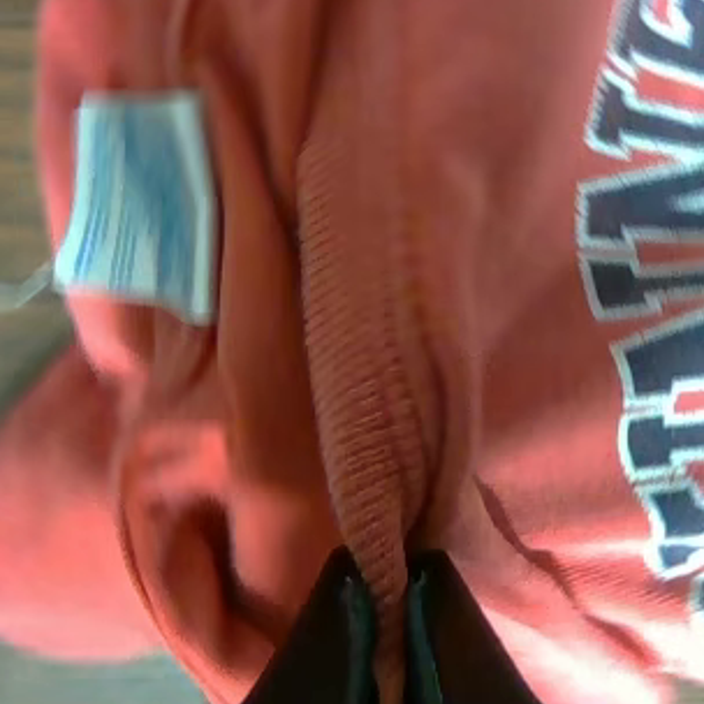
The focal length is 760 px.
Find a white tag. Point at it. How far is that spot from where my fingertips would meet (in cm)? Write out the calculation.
Where the fingertips would meet: pixel (384, 584), depth ≈ 9.5 cm
White tag: pixel (135, 255), depth ≈ 15.6 cm
Forward = object depth - fingertip depth = 15.6 - 9.5 = 6.1 cm
Right of the fingertips ≈ -5.2 cm
Down from the fingertips ≈ -4.7 cm
Straight-line distance = sqrt(forward^2 + right^2 + down^2) = sqrt(6.1^2 + (-5.2)^2 + (-4.7)^2) = 9.3 cm
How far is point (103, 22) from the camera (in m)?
0.158
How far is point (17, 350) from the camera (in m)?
0.179
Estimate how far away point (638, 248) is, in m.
0.168
